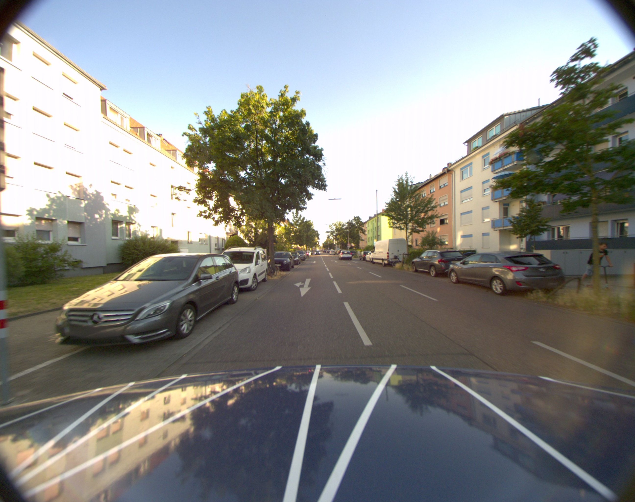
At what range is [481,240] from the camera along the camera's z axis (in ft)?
82.4

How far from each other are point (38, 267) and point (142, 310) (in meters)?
10.7

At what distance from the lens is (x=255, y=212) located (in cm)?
986

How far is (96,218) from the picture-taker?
46.2ft

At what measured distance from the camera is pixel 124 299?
379 centimetres

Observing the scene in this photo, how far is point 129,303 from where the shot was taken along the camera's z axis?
367 cm

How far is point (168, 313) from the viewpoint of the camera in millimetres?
3727

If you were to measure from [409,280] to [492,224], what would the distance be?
18.2 meters

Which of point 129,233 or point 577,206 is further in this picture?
point 129,233

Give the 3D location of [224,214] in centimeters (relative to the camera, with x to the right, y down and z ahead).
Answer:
(-493, -203, 1169)

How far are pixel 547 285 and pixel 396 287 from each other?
14.8 feet

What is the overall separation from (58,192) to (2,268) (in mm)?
6859

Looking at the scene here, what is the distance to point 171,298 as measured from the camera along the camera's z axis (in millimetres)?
3991

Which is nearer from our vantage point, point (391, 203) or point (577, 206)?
point (577, 206)

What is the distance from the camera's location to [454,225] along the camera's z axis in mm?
30017

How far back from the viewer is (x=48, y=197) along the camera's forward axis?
38.1 ft

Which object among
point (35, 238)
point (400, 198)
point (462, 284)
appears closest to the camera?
point (462, 284)

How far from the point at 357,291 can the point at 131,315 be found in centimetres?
667

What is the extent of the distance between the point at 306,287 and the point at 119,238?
15684 millimetres

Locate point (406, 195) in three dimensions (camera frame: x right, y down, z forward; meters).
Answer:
(6.65, -4.35, 16.89)

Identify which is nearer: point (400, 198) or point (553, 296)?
point (553, 296)

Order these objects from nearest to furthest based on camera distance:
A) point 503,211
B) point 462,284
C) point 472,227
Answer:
1. point 462,284
2. point 503,211
3. point 472,227

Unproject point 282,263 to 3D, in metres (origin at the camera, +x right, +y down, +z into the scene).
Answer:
(-2.78, 0.77, 17.28)
